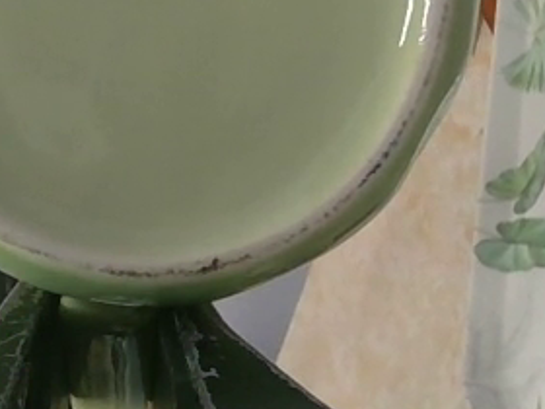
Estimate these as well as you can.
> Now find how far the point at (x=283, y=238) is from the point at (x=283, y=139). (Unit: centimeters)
I'd say 1 cm.
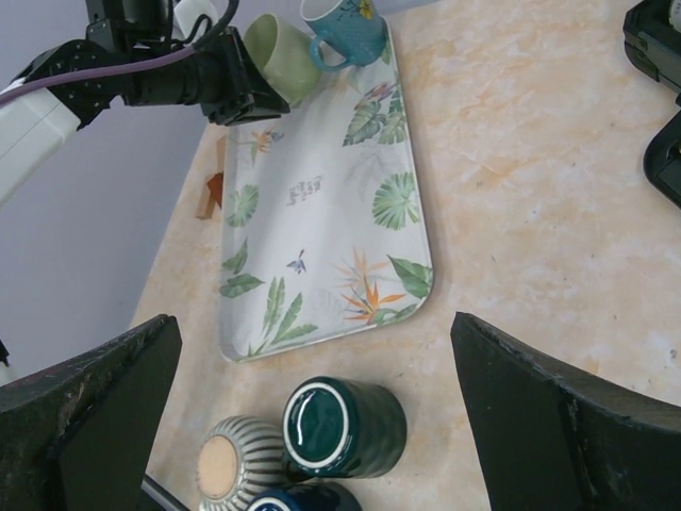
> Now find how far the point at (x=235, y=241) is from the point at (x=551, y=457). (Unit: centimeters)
I'd say 61 cm.
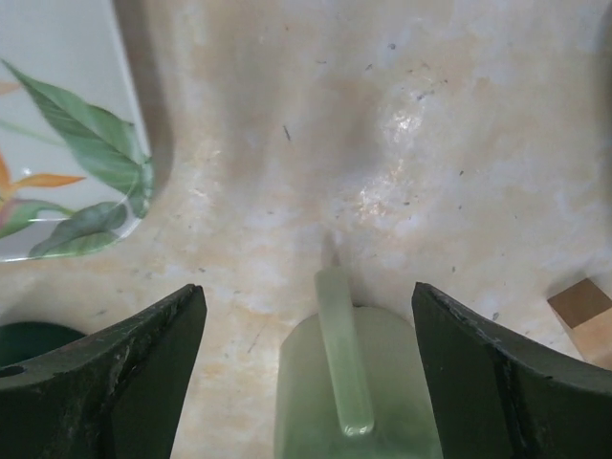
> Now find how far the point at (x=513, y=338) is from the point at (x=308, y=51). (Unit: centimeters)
I'd say 13 cm.
